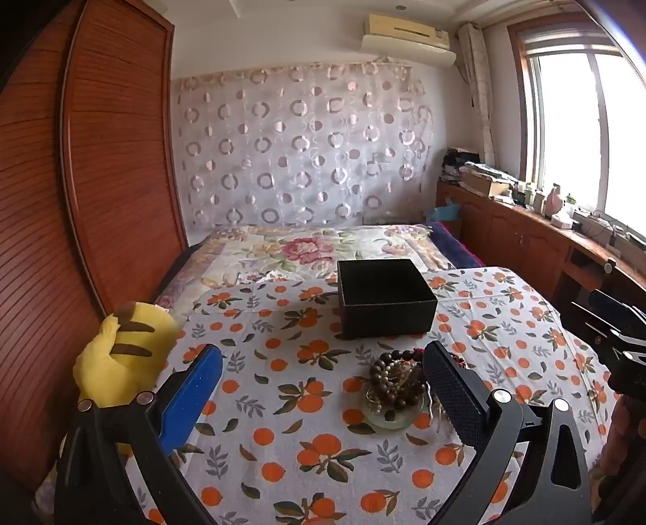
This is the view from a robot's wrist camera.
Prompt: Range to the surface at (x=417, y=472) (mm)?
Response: 162 mm

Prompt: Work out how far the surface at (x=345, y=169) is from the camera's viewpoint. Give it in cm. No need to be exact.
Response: 205 cm

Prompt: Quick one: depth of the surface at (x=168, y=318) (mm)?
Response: 528 mm

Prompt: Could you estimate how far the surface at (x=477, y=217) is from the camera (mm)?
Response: 1626 mm

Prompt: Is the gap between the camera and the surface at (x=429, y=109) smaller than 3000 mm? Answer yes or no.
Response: yes

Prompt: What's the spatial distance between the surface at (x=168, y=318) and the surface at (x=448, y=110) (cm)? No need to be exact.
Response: 266 cm

